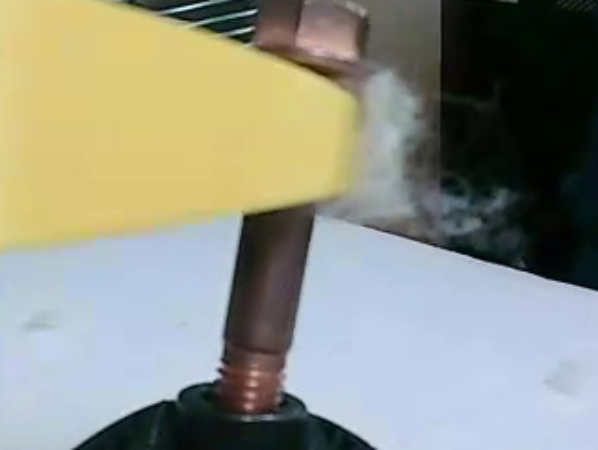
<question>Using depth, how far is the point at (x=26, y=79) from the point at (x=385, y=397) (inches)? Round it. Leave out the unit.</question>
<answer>11</answer>
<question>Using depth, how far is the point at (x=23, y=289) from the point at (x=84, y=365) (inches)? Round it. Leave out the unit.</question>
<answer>3</answer>
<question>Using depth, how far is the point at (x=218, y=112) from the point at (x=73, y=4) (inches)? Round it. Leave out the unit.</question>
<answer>1</answer>
